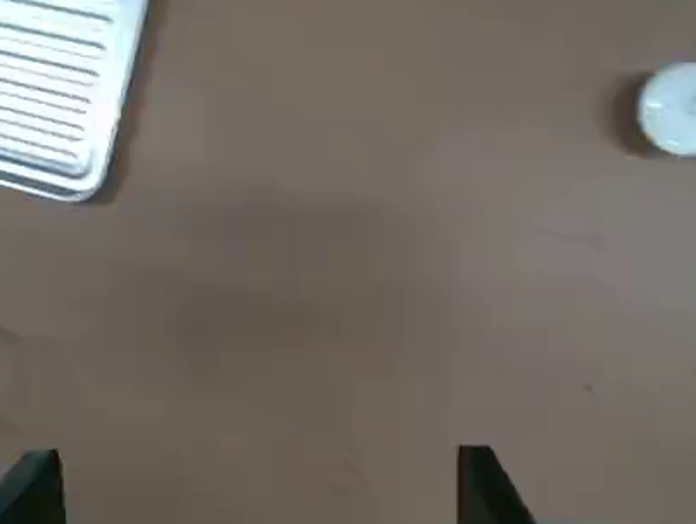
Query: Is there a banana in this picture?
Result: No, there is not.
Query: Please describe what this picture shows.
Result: The picture shows a plain brownish surface with a pale ridged object at the upper left, a round white object at the right edge, and two dark gripper fingers at the bottom.
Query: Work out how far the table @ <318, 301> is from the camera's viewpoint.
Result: 17.9 inches.
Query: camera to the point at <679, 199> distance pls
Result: Maybe 16.7 inches.
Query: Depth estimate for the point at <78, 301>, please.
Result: 18.7 inches or so.
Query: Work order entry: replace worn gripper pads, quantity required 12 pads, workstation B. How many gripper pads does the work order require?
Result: The work order requires 12 pads.
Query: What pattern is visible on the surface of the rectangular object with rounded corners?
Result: Parallel ridges or grooves.
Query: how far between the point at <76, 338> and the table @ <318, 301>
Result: Approximately 7.1 inches.
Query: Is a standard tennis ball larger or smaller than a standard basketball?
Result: A standard tennis ball is smaller than a standard basketball.
